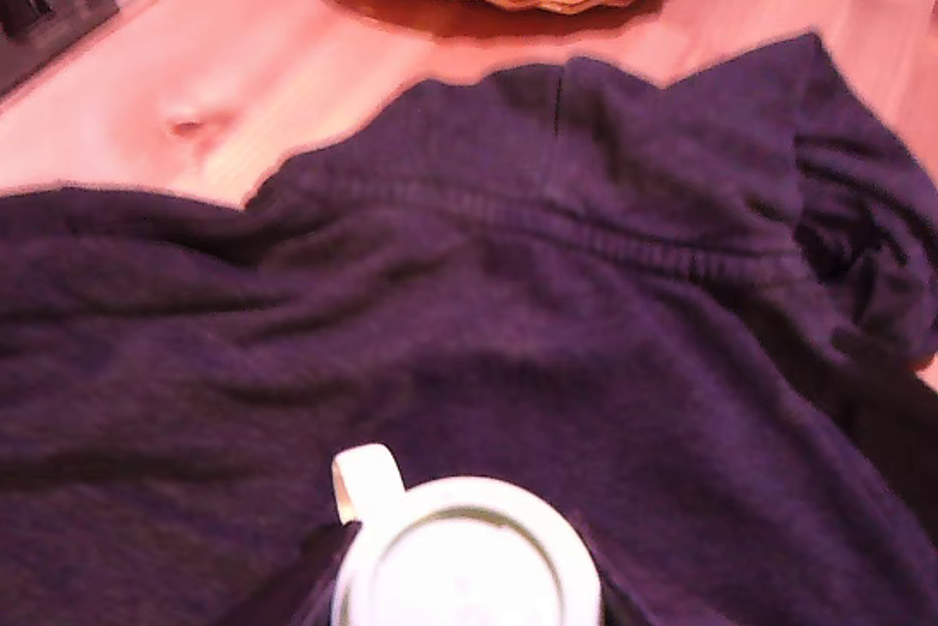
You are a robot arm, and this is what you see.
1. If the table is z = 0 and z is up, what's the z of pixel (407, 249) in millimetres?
39 millimetres
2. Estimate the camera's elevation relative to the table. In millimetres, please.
263 millimetres
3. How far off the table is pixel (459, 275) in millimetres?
32 millimetres
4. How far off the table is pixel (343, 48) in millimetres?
0 millimetres
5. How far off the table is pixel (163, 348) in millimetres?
27 millimetres
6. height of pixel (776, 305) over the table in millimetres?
44 millimetres
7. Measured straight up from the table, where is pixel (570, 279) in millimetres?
38 millimetres
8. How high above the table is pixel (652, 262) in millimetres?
41 millimetres
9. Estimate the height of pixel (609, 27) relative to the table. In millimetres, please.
0 millimetres
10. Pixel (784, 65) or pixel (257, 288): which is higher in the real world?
pixel (784, 65)
